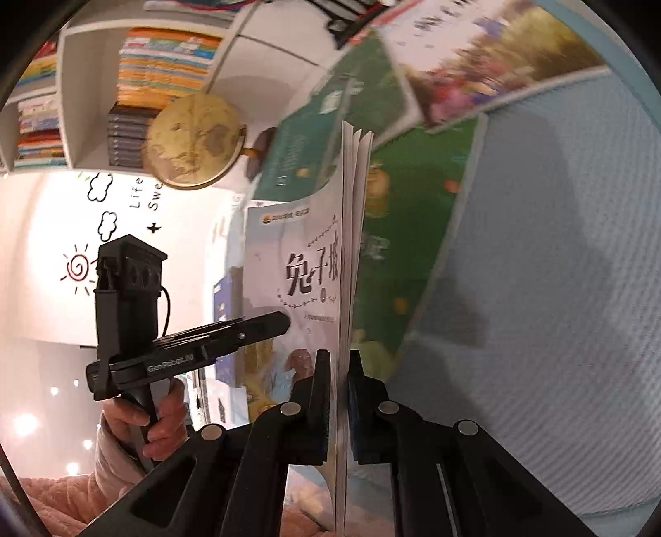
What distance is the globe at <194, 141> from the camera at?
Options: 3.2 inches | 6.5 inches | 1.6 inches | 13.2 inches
13.2 inches
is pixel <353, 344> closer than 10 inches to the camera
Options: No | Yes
Yes
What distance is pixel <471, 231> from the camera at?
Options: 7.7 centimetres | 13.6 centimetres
13.6 centimetres
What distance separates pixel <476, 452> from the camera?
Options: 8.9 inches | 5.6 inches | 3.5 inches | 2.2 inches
2.2 inches
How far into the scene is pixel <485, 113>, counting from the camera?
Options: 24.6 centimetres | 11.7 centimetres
11.7 centimetres
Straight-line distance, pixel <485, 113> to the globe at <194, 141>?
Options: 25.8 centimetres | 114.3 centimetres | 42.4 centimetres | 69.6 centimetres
42.4 centimetres
